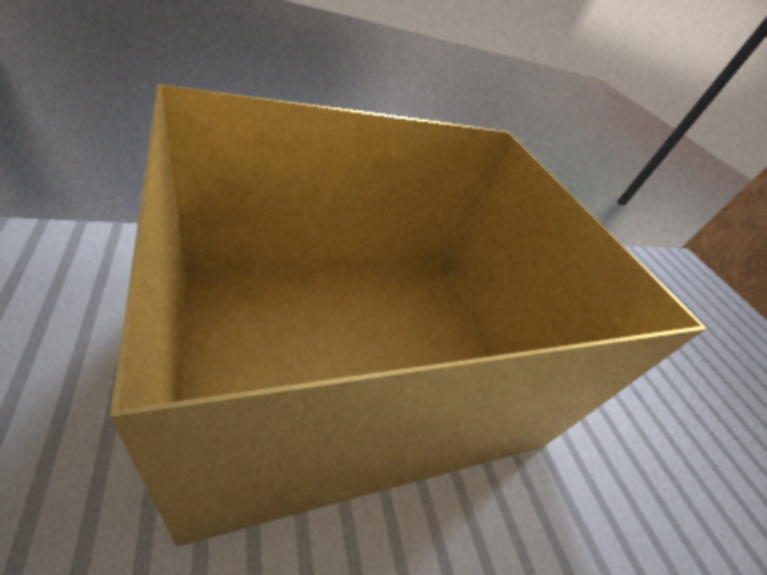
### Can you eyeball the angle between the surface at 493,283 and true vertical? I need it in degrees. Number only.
0

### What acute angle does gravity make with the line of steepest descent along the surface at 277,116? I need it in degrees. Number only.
0

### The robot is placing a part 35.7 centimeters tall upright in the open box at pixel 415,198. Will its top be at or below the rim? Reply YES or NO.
NO

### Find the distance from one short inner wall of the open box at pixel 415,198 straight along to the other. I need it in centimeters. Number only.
31.3

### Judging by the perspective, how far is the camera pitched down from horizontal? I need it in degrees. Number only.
44

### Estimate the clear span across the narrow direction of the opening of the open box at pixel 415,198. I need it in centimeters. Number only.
25.1

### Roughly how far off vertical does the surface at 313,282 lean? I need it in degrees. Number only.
90

